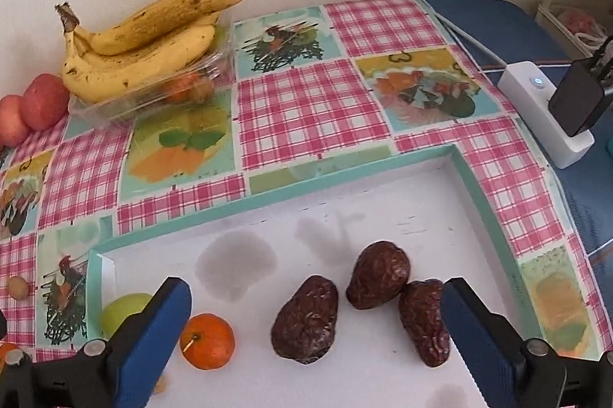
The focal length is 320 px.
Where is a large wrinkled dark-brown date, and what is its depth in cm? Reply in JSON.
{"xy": [304, 324], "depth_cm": 16.6}
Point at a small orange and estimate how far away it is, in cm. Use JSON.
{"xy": [205, 343], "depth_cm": 16.6}
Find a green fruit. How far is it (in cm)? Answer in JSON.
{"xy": [127, 305], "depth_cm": 17.2}
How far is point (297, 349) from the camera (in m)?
0.161
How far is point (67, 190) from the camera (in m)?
0.262
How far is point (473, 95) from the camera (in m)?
0.268
